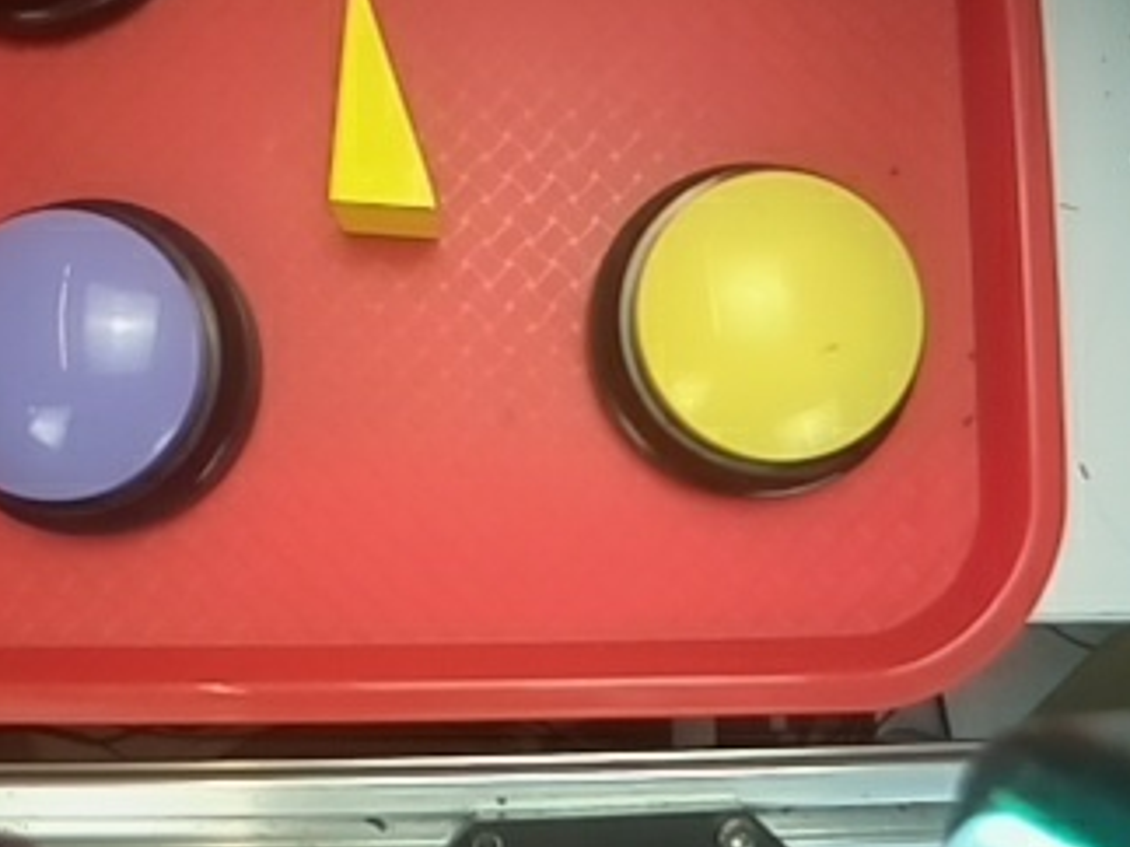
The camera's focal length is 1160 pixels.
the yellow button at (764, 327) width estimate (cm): 7.4
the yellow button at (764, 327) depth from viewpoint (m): 0.281
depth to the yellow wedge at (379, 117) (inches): 11.2
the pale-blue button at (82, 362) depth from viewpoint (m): 0.275
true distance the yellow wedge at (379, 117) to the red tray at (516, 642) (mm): 138
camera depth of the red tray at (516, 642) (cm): 30.4
